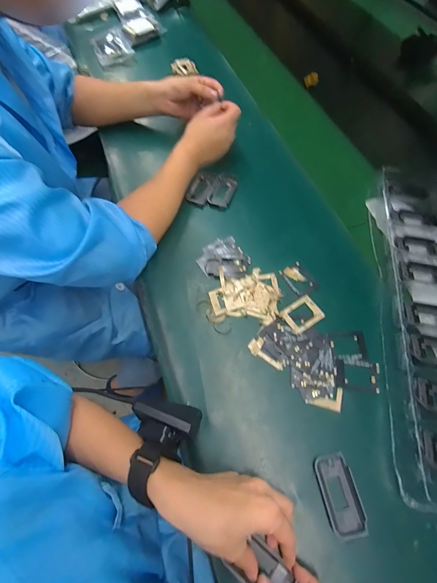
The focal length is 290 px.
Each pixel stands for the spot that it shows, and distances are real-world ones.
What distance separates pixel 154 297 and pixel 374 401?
0.33 metres

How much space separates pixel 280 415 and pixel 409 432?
0.14 metres

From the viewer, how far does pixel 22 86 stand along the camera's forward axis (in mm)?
428

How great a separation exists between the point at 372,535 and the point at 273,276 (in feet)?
1.06

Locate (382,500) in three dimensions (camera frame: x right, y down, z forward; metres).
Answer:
(0.182, 0.231, 0.322)

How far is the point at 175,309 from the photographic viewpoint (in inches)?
17.30

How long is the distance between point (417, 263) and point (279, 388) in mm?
291

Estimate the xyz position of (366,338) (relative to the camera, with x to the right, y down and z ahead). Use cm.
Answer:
(21.4, 6.8, 41.9)

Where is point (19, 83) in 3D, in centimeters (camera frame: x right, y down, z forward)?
(-29.2, -30.5, 42.6)

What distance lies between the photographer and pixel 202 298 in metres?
0.44

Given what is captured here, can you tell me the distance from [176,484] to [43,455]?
0.386 feet

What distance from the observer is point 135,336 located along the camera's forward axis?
64.7cm

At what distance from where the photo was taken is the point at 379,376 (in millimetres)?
384

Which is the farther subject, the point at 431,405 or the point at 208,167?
the point at 208,167

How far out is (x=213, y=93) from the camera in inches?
21.58

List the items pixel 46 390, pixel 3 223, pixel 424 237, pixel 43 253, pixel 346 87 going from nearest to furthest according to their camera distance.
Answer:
pixel 46 390 < pixel 3 223 < pixel 43 253 < pixel 424 237 < pixel 346 87

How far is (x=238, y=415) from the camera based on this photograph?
1.207ft

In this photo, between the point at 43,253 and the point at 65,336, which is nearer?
the point at 43,253

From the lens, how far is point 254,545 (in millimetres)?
309

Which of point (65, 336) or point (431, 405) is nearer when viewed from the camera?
point (431, 405)

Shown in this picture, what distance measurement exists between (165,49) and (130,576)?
107.2 cm

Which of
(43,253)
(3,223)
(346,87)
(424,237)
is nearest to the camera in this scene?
(3,223)

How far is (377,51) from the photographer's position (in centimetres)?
86.0
